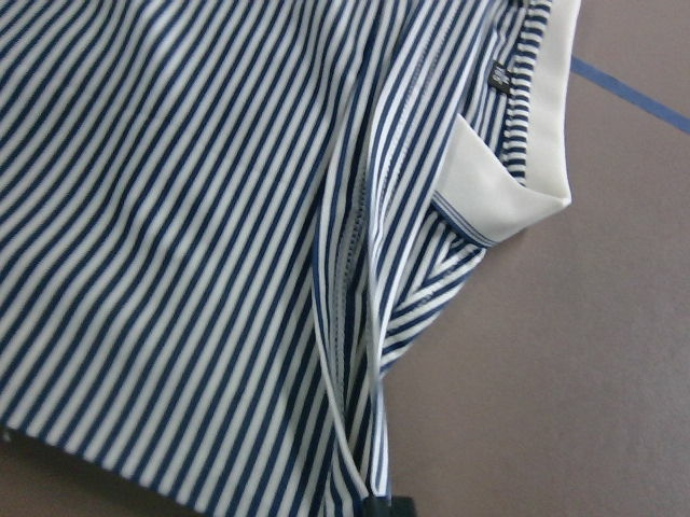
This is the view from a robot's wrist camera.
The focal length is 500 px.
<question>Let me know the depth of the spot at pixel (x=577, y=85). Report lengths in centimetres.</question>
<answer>27.1</answer>
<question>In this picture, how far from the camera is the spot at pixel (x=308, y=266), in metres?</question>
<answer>0.200</answer>
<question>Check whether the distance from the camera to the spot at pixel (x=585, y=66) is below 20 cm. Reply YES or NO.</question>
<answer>NO</answer>
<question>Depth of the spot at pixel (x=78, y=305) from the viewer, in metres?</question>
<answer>0.175</answer>
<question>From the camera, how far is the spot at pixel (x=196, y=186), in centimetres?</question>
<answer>19.9</answer>
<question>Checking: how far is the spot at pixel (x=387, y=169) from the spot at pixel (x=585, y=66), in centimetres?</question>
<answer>14.8</answer>
